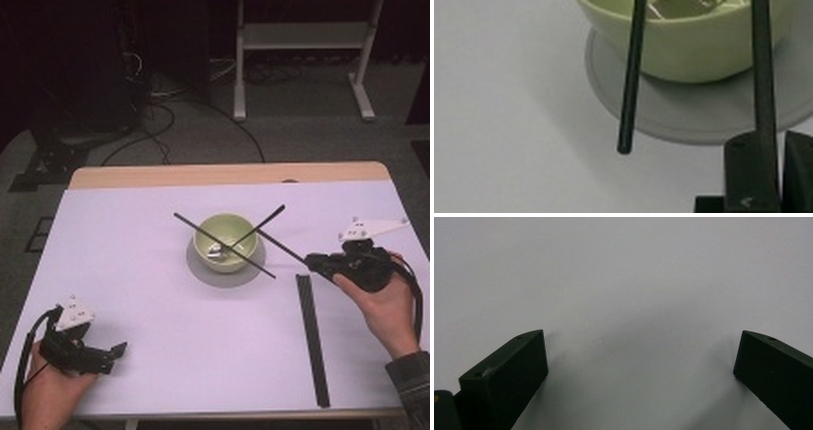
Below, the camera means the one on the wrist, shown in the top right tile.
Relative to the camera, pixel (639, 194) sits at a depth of 22.7cm.
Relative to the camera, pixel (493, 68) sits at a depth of 31.0cm.
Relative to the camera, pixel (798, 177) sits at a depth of 8.0cm.
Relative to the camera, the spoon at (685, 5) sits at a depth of 27.5cm.
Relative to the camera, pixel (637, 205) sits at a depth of 22.4cm.
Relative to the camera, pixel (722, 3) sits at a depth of 27.3cm.
